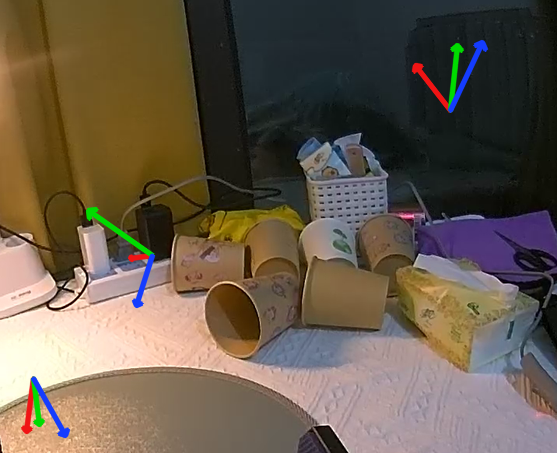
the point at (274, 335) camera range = 0.45 meters
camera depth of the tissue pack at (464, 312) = 0.40 meters
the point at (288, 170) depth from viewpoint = 0.80 meters
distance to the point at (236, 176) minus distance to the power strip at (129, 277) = 0.15 meters
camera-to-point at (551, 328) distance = 0.40 meters
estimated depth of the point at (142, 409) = 0.35 meters
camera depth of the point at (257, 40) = 0.79 meters
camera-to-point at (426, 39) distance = 0.90 meters
